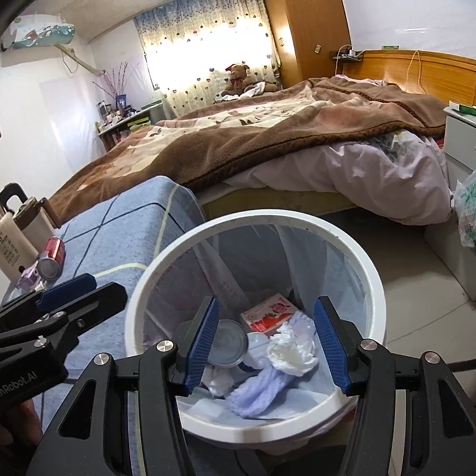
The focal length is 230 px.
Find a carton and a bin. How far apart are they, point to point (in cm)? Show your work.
Carton: pixel (270, 315), depth ≈ 30.8 cm
Bin: pixel (372, 293), depth ≈ 16.9 cm
Offset across the image ≈ 10.0 cm
Depth offset = 30.8 − 16.9 = 13.9 cm
Distance = √(offset across the image² + depth offset²) = √(10.0² + 13.9²) = 17.1 cm
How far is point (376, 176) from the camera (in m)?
0.570
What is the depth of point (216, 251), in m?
0.285
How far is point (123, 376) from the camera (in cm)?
6.0
